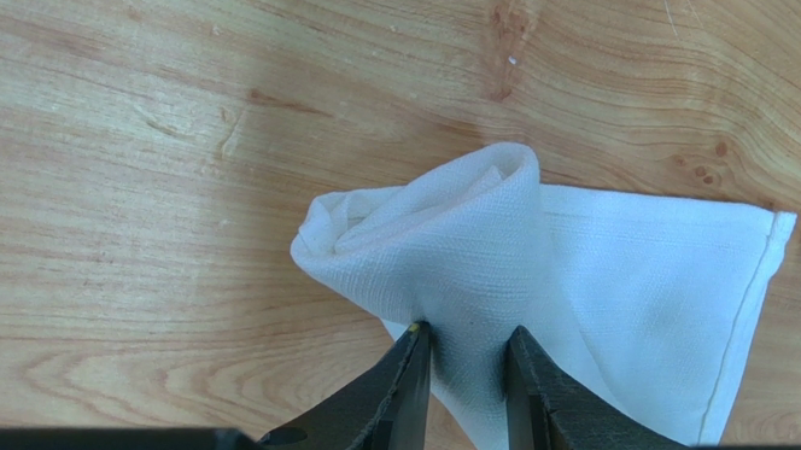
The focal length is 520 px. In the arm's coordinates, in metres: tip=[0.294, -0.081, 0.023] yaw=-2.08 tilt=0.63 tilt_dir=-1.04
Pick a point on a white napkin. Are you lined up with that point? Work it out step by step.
White napkin: pixel (479, 251)
Spot straight below the gripper: (467, 335)
Error right in the picture ≈ 0.001 m
Error up in the picture ≈ 0.026 m
Picture right, in the arm's axes = (cos(yaw), sin(yaw)) = (cos(-2.08), sin(-2.08)) = (-0.487, -0.873)
Picture up, in the arm's axes = (-sin(yaw), cos(yaw)) = (0.873, -0.487)
Move = error right × picture right + error up × picture up = 0.001 × (-0.487, -0.873) + 0.026 × (0.873, -0.487) = (0.022, -0.014) m
Target = tip + move = (0.294, -0.081) + (0.022, -0.014) = (0.316, -0.095) m
Length of the move = √(0.022² + (-0.014)²) = 0.026 m
Lined up (within 0.02 m)? 0.026 ≥ 0.02, so no
